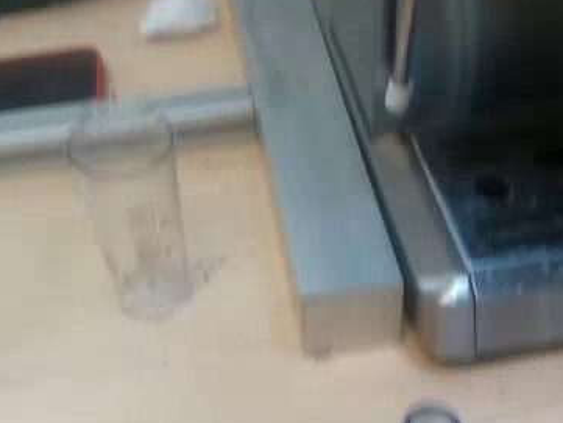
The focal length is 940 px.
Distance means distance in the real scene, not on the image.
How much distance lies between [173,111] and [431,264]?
0.218 m

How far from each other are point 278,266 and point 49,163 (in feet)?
0.571

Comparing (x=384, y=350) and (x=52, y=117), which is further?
(x=52, y=117)

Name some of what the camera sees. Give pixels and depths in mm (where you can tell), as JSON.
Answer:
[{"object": "counter", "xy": [35, 414], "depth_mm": 471}, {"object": "measuring glass", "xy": [136, 219]}, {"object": "long metal bar", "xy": [314, 149], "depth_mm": 533}]

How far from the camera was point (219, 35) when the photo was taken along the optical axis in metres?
0.710

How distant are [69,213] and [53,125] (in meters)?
0.063

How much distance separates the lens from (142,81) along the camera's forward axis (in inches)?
26.55

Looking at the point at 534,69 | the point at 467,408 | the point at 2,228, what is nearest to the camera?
the point at 467,408

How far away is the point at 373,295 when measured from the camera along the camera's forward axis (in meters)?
0.462

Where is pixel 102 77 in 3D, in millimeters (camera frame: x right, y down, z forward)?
(-125, -93, 661)

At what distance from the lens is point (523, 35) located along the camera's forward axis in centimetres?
51.1

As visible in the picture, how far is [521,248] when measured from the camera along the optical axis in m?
0.463

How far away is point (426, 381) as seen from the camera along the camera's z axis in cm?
47.6

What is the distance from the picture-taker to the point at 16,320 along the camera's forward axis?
1.698ft

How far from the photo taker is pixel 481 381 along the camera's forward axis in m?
0.475

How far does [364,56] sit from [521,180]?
0.370 feet

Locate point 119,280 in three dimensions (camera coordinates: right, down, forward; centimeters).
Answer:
(-8.6, 3.6, 49.6)

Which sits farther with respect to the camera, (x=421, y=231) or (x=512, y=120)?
(x=512, y=120)
